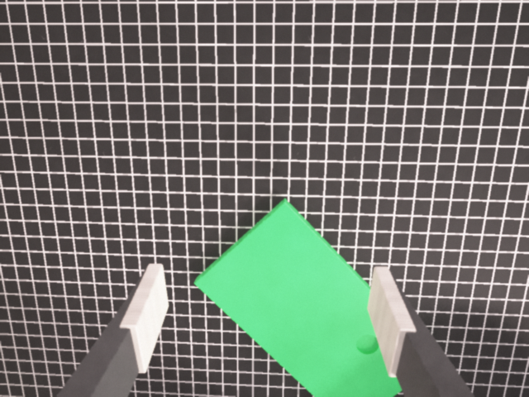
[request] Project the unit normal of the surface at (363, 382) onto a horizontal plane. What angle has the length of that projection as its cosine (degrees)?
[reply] 90
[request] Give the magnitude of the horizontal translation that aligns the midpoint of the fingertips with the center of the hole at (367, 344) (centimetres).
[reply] 9
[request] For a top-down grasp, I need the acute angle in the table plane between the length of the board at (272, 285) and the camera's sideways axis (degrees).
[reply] 46
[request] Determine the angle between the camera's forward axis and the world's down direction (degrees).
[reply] 15
